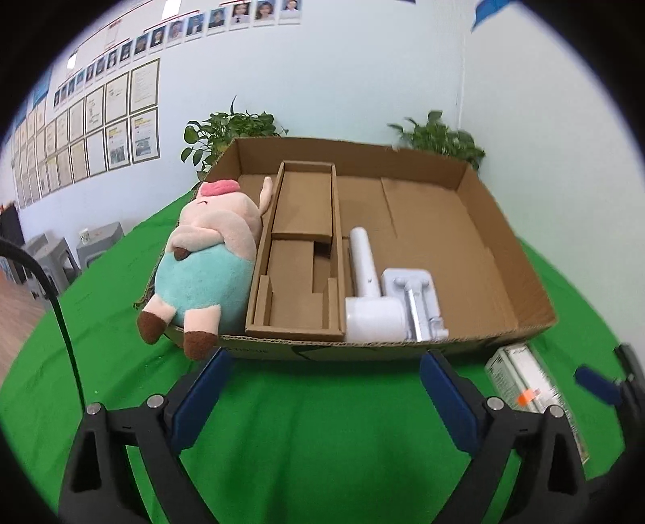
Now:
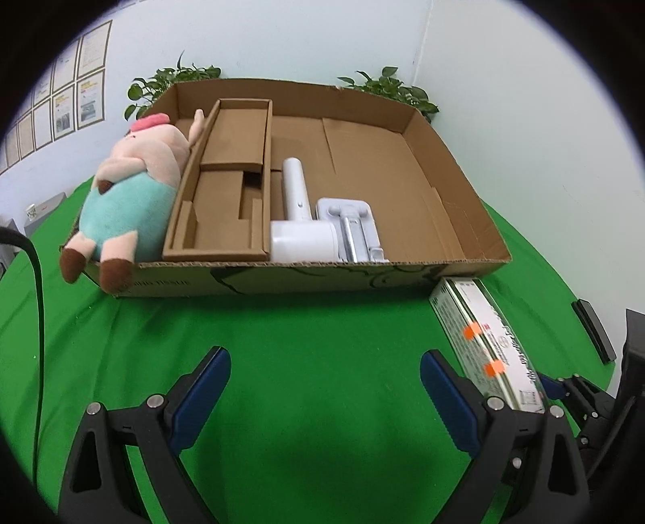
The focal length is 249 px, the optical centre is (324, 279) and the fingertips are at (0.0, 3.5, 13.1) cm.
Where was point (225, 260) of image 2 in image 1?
[306, 339]
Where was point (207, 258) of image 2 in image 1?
[289, 336]
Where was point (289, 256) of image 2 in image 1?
[362, 334]
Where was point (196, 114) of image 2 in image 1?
[265, 181]
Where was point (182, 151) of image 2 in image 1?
[255, 221]
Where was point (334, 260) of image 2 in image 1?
[402, 340]
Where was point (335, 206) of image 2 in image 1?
[400, 279]
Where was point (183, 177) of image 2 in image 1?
[258, 250]
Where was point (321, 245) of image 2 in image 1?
[390, 322]
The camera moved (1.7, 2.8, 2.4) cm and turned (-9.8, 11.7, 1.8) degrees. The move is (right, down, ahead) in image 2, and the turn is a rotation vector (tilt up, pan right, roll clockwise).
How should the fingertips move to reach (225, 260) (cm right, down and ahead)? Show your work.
Same point in image 1: (306, 339)
Lens distortion: small
With the camera's turn undone = (306, 339) rotated by (9.8, -11.7, -1.8) degrees = (256, 298)
Shift in y = 298 - 260 = 38 px
Pixels from centre = 298 - 279 = 19 px
Depth = (focal length * move down - pixels from centre * move ahead) / shift = (249 * 2.8 - 19 * 2.4) / 38 = (697.2 - 45.6) / 38 = 651.6 / 38 = 17.1 cm
Right of the camera ~ -7.2 cm
Down from the camera ~ -1.4 cm
From the fingertips = (right, down, depth) - fingertips = (-7.2, -1.4, 17.1) - (0.0, 3.5, 13.1) = (-7.2, -4.9, 4.0) cm
Between the fingers? no
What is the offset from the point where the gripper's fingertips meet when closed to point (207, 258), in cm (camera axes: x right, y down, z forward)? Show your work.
Same point in image 1: (289, 336)
Lens distortion: too large to triangulate
Depth ~ 16.1 cm
Right of the camera ~ -8.2 cm
Down from the camera ~ -1.5 cm
From the fingertips = (right, down, depth) - fingertips = (-8.2, -1.5, 16.1) - (0.0, 3.5, 13.1) = (-8.2, -5.0, 3.0) cm
Between the fingers? no
